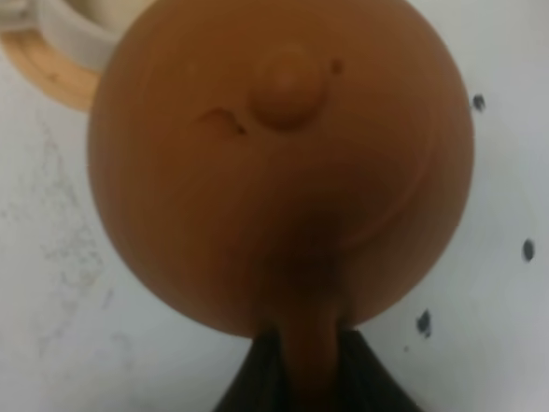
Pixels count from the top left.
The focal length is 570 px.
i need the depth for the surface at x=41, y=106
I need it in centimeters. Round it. Roughly 19 cm.
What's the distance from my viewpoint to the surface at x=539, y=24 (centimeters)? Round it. Roughly 29 cm.
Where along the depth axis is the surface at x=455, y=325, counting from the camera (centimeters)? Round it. Roughly 26 cm.
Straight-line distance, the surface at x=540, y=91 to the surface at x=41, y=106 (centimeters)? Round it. Roughly 23 cm.
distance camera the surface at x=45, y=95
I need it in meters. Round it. Roughly 0.19 m.
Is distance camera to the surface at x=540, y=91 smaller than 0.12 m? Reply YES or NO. NO.
